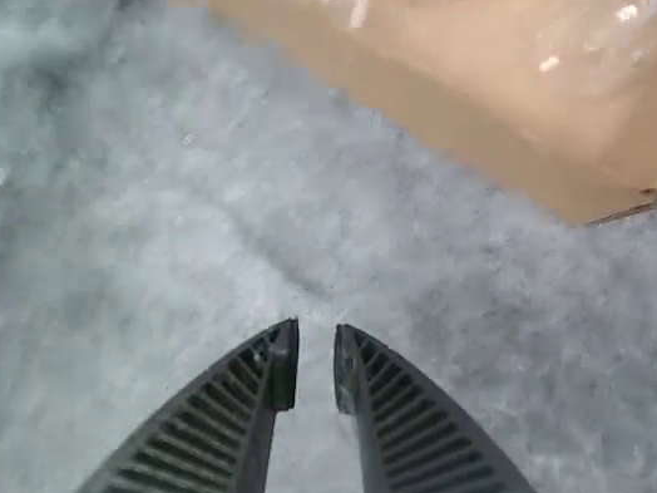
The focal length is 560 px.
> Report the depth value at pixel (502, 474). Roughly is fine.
Roughly 9 cm
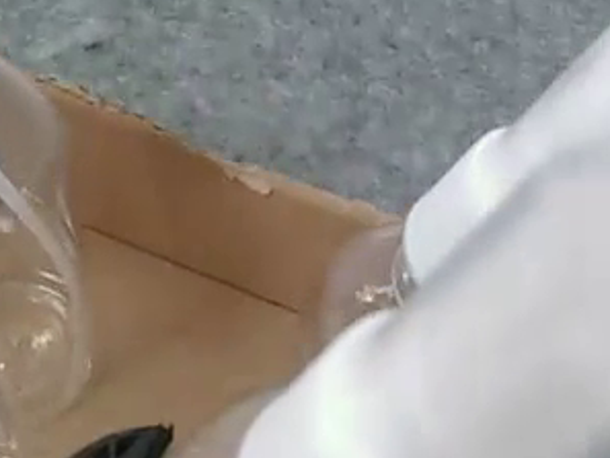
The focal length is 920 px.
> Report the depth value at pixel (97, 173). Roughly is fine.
Roughly 30 cm
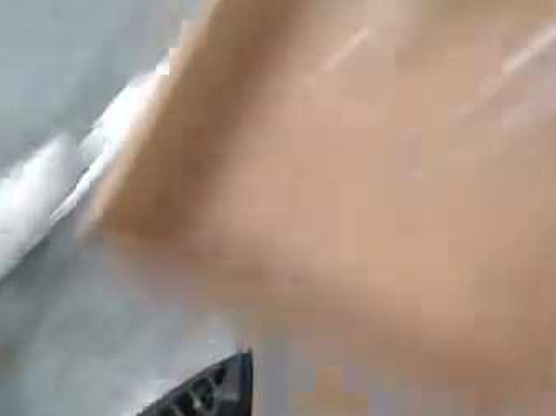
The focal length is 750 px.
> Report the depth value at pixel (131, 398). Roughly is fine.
Roughly 27 cm
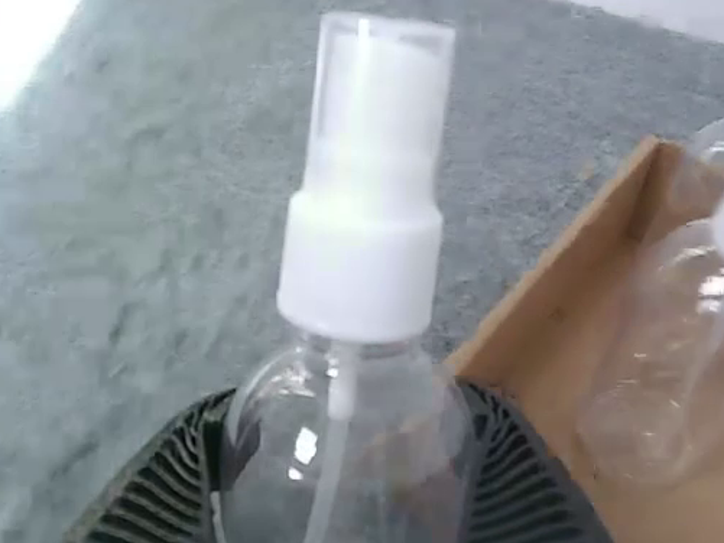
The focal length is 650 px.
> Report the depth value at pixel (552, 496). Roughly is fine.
Roughly 9 cm
